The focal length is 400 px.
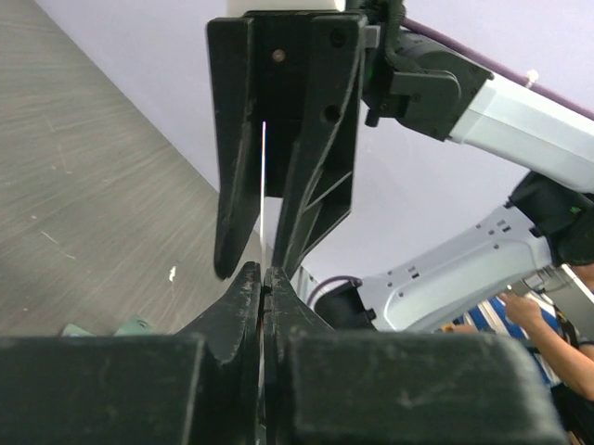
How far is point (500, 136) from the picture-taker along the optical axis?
330mm

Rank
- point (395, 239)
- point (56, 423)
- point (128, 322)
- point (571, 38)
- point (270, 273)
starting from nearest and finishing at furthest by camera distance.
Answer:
point (56, 423), point (270, 273), point (128, 322), point (571, 38), point (395, 239)

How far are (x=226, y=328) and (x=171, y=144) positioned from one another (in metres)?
0.678

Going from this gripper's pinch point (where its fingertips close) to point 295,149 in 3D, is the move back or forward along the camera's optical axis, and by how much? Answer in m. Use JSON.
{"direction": "forward", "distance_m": 0.032}

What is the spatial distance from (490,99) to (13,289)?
1.291ft

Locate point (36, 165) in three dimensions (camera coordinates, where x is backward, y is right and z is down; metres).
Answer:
(-0.406, -0.278, -0.061)

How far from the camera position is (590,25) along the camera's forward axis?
2.021 ft

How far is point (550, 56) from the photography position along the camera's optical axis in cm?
63.5

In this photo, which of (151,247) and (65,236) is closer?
(65,236)

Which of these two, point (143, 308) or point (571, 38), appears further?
point (571, 38)

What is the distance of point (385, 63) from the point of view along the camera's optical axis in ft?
0.884

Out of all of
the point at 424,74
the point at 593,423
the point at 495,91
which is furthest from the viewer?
the point at 593,423

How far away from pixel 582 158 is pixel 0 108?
579 mm

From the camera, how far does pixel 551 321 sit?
4.324ft

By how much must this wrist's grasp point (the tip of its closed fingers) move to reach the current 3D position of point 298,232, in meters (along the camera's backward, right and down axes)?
(-0.029, 0.014, -0.014)

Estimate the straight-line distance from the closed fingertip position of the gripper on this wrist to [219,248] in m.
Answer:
0.033

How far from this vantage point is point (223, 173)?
183 millimetres

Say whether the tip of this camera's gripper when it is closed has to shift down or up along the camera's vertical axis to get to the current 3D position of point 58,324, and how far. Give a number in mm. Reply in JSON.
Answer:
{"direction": "down", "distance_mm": 65}

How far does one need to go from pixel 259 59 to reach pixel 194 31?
55.0cm

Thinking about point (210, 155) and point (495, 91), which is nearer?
point (495, 91)

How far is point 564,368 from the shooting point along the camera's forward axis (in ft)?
4.230

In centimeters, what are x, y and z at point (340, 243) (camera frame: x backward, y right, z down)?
(-79.7, 8.3, 4.1)

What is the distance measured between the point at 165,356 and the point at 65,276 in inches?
14.81

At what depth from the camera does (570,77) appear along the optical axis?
2.113ft

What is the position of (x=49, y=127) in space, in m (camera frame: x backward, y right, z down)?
(-0.463, -0.300, -0.116)

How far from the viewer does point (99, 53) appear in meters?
0.676
